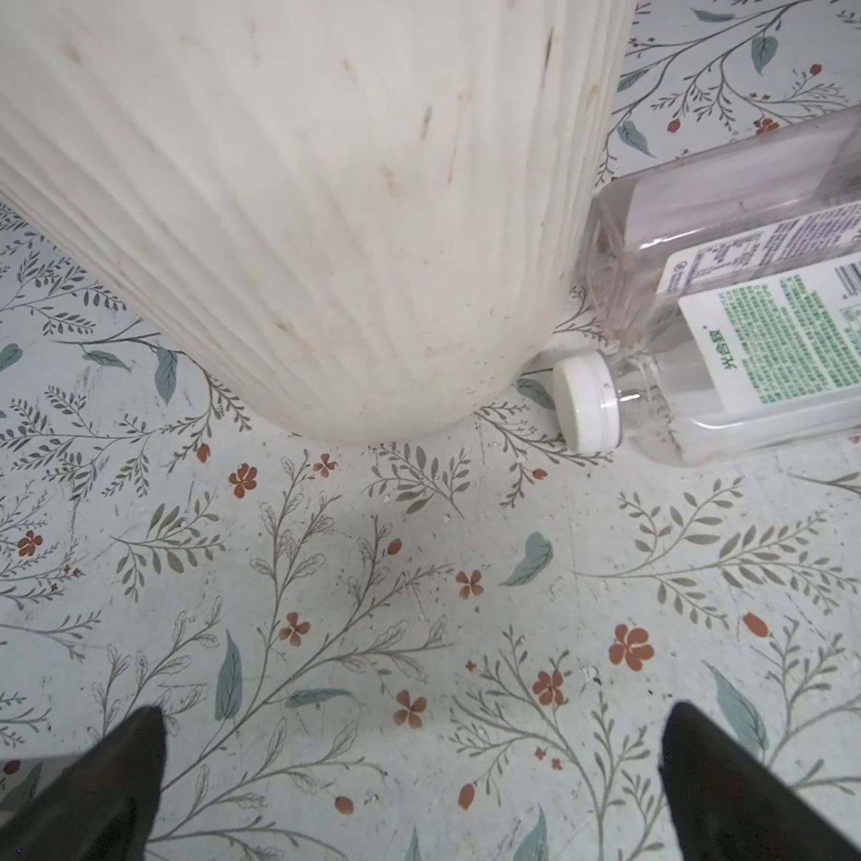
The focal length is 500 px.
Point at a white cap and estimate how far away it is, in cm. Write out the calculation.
Position in the image: (586, 396)
Opposite edges: (577, 355), (596, 452)
Size in the image = √((596 − 577)² + (452 − 355)²) = 99 px
Actual size ≈ 3.8 cm
Distance = focal length × actual size / size in the image = 500 × 3.8 / 99 = 19.2 cm
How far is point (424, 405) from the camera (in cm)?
22.4
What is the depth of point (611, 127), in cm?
30.5
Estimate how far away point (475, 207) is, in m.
0.139
